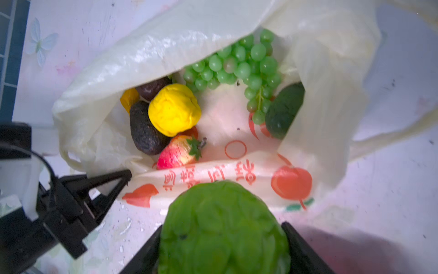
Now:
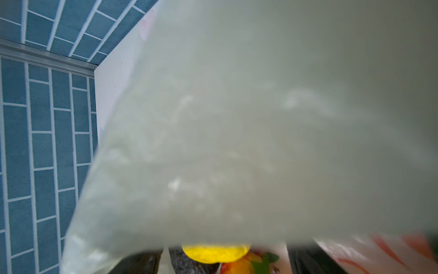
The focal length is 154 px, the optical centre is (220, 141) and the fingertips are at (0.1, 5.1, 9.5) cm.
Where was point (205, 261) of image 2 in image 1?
[161, 130]
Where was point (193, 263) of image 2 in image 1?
[153, 132]
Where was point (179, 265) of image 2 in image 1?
[141, 133]
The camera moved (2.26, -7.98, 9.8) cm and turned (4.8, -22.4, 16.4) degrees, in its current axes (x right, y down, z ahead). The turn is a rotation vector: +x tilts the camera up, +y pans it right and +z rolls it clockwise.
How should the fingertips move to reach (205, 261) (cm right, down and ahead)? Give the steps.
Match in image 1: (161, 130)
Lens distortion: small, but non-square pixels can throw off triangulation
Depth ≈ 13.7 cm
Right of the camera ≈ -1.4 cm
Down from the camera ≈ 10.0 cm
From the fingertips = (right, down, depth) - fingertips = (-1.4, 10.0, 13.7) - (0.1, 5.1, 9.5) = (-1.5, 4.9, 4.2) cm
Between the fingers? no
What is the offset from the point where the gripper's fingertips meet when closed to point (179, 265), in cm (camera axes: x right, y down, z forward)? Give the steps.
Match in image 1: (141, 133)
Lens distortion: small, but non-square pixels can throw off triangulation
Depth ≈ 15.5 cm
Right of the camera ≈ -4.1 cm
Down from the camera ≈ 11.6 cm
From the fingertips = (right, down, depth) - fingertips = (-4.1, 11.6, 15.5) - (0.1, 5.1, 9.5) = (-4.2, 6.5, 6.0) cm
Between the fingers? no
